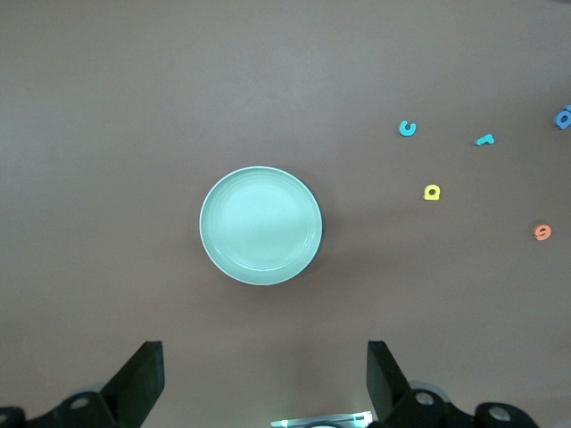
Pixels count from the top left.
**Compared to 50 centimetres, is the mint-green plate located at (260, 216) wider? Answer yes or no.**
No.

**Please report the distance between the lens and the mint-green plate located at (260, 216).**
Approx. 57.5 centimetres.

